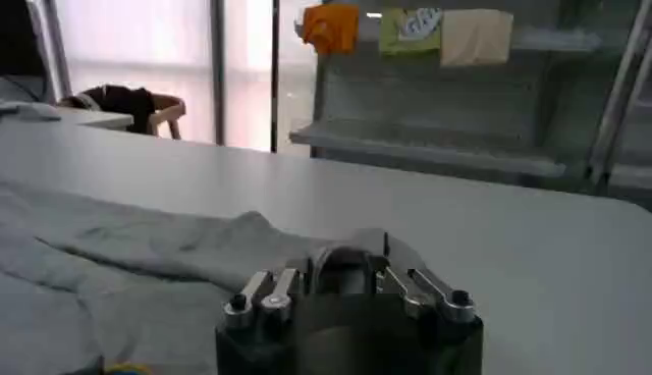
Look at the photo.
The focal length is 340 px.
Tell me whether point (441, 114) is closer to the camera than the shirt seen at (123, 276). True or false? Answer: False
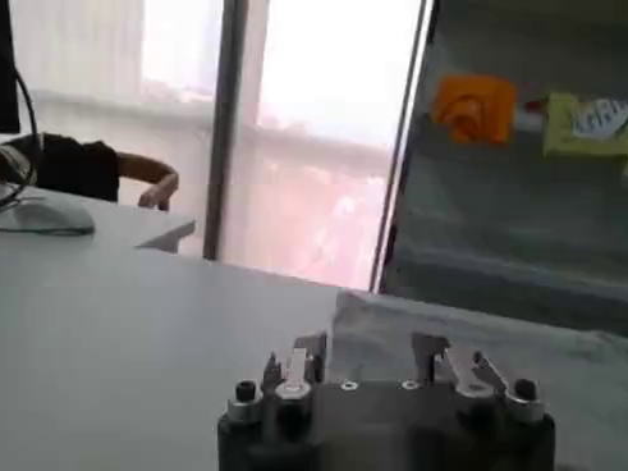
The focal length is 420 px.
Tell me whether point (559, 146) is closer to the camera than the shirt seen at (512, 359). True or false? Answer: False
